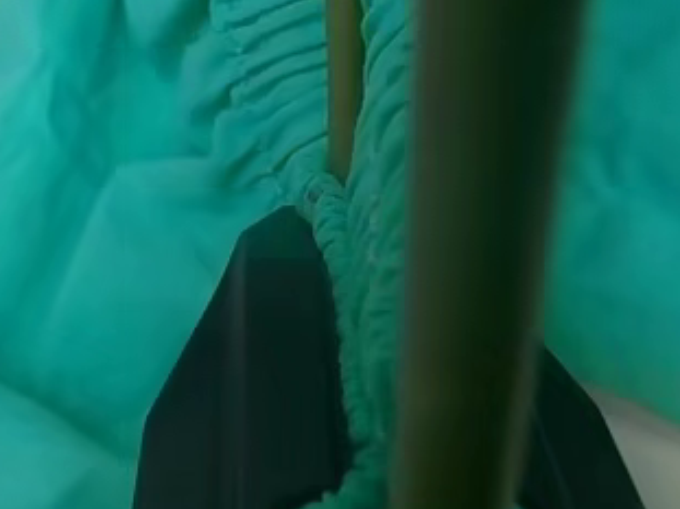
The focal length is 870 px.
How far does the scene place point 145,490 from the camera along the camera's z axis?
6.3 cm

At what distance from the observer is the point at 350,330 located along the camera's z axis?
2.84 inches

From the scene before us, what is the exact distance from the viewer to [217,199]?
114 mm

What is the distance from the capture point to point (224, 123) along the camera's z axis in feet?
0.360

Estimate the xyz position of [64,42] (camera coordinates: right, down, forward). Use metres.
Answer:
(-0.047, -0.036, 0.140)

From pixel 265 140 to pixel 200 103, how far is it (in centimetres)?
1.3

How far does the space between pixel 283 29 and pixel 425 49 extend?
0.055 metres

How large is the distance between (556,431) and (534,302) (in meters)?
0.017

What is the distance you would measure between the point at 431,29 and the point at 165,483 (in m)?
0.037

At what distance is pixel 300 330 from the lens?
0.070 meters

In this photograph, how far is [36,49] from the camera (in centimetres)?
13.8

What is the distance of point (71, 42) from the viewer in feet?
0.461

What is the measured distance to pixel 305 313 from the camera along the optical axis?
0.071 meters

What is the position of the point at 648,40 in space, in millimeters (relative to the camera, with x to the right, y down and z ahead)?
(50, -35, 142)

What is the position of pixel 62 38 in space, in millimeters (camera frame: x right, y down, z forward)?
(-47, -37, 140)

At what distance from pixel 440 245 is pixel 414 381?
0.011 meters

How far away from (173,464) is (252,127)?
5.2 cm

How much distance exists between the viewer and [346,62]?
0.089m
